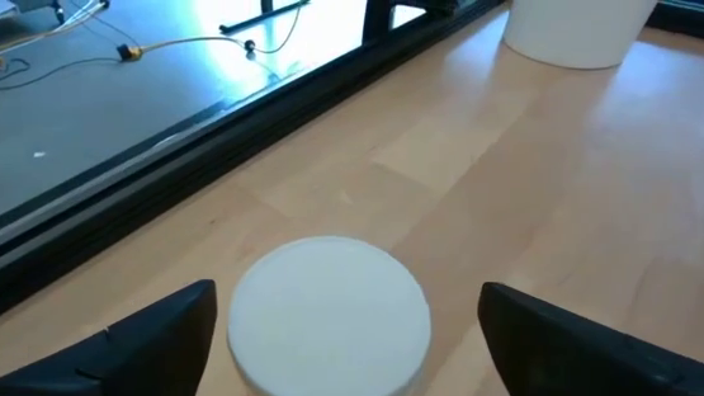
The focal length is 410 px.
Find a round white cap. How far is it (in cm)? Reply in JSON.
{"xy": [331, 333], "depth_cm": 8.9}
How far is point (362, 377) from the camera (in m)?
0.08
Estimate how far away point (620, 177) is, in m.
0.23
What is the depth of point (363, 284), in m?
0.10
